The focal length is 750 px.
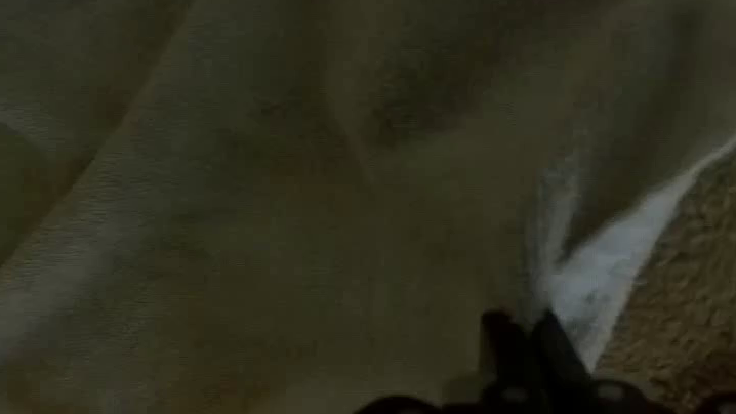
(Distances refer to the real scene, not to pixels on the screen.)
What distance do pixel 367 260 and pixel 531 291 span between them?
0.094 m

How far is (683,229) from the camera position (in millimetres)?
184

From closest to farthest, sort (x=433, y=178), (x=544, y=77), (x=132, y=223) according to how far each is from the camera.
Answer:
1. (x=544, y=77)
2. (x=433, y=178)
3. (x=132, y=223)

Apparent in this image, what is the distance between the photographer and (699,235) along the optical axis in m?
0.182

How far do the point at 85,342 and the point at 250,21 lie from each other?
0.569 ft

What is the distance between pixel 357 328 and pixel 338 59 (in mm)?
89

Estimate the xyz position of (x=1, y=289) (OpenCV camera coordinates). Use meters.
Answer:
(-0.166, 0.038, 0.344)

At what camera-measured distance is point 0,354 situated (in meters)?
0.363

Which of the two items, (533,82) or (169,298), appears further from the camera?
(169,298)

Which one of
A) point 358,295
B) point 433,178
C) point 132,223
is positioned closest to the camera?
point 433,178

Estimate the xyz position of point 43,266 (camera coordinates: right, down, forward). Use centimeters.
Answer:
(-14.1, 2.6, 33.0)

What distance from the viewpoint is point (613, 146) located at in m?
0.170

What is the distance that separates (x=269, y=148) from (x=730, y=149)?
15.3 cm

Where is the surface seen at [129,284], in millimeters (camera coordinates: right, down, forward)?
(-101, 33, 319)

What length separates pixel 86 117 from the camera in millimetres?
320

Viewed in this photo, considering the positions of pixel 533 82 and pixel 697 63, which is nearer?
pixel 697 63

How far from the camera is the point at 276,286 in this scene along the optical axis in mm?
278

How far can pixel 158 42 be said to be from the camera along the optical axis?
11.42 inches

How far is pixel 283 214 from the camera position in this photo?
273mm

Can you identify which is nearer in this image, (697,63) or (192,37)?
(697,63)

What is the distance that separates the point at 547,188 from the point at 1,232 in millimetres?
289

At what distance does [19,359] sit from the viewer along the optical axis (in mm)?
360

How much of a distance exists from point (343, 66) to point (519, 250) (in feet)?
0.301
